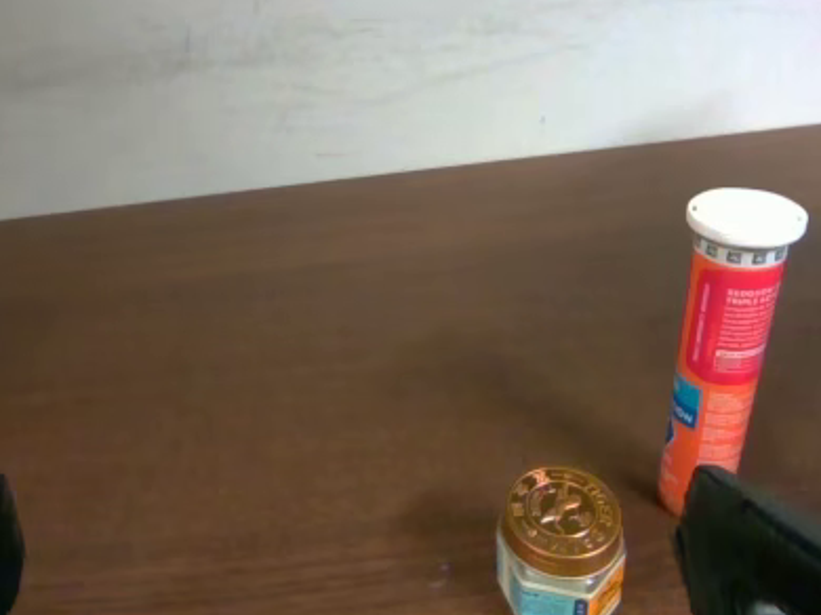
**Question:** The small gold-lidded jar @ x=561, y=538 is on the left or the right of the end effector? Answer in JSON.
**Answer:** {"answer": "right"}

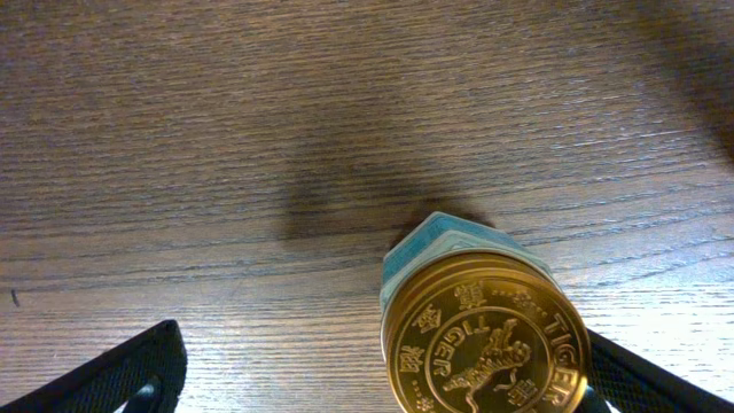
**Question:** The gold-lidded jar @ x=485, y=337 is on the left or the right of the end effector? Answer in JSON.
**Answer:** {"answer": "right"}

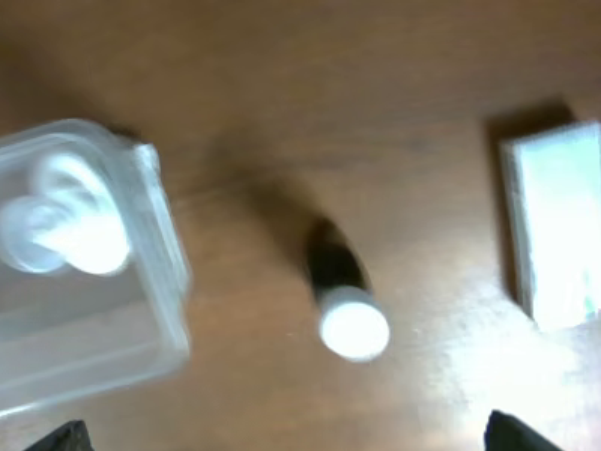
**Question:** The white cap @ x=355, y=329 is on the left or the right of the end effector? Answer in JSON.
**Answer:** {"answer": "right"}

